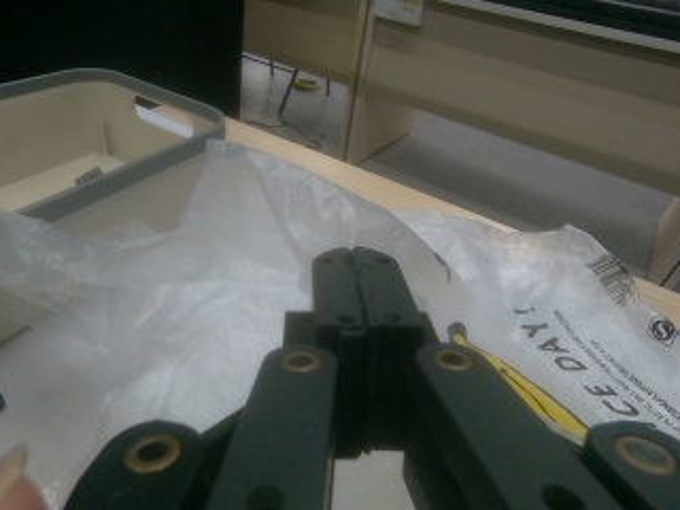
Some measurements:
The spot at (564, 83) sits 142.5 centimetres from the camera.
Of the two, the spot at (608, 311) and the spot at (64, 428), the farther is the spot at (608, 311).
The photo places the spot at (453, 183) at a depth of 206.4 centimetres.
